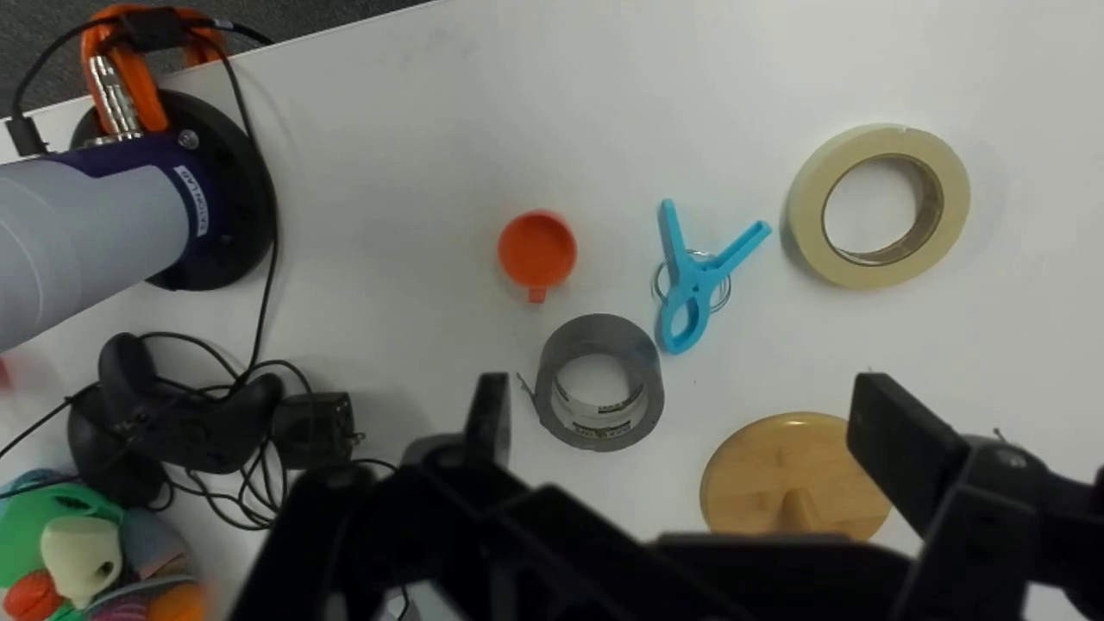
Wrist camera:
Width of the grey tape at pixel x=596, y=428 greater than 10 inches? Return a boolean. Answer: false
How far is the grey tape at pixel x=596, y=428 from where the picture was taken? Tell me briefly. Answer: The camera is 20.7 inches from the grey tape at pixel x=596, y=428.
